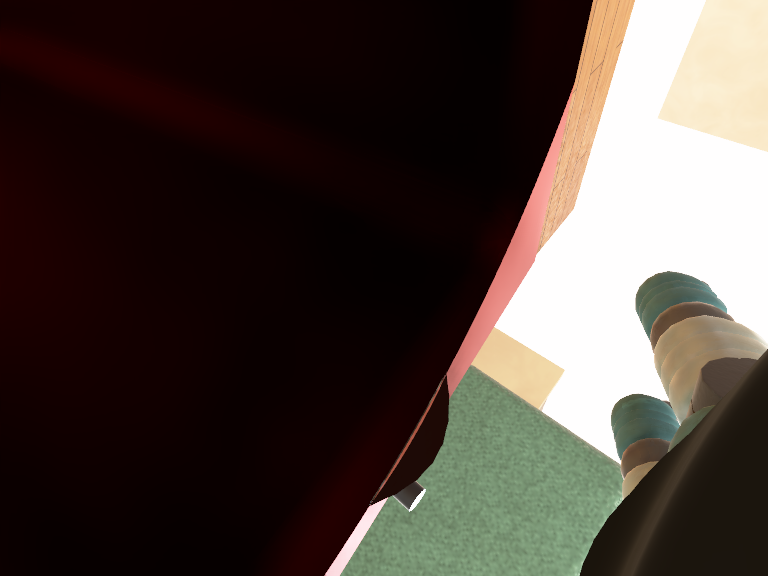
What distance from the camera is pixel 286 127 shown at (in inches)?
1.61

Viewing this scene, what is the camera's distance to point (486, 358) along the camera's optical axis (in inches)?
134.89

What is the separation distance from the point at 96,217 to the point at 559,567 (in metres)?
1.79

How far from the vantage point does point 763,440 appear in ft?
0.07

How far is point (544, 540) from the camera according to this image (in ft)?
4.96

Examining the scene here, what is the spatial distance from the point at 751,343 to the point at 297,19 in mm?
89

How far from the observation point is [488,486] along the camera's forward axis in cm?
162.6

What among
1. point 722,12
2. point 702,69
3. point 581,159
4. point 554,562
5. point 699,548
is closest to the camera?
point 699,548

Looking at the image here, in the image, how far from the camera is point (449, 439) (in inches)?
68.39

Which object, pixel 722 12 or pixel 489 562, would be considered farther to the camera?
pixel 722 12

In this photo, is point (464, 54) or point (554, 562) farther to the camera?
point (554, 562)

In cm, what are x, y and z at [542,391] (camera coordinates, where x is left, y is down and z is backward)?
(-113.4, 74.1, -322.7)

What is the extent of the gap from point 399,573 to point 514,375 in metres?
2.05

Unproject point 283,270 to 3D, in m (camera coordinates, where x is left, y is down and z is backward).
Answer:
(0.008, -0.001, -0.036)

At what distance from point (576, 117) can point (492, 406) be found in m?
2.38

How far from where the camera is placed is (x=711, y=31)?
14.985 ft

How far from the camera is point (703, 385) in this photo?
6.8cm

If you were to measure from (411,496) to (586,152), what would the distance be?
406.9cm

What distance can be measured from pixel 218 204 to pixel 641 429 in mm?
117

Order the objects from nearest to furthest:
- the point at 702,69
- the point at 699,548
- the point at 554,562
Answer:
1. the point at 699,548
2. the point at 554,562
3. the point at 702,69

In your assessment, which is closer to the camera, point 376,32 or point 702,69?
point 376,32

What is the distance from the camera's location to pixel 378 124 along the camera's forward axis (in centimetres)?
3.4

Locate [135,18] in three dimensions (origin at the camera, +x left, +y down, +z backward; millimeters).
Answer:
(24, -26, -43)
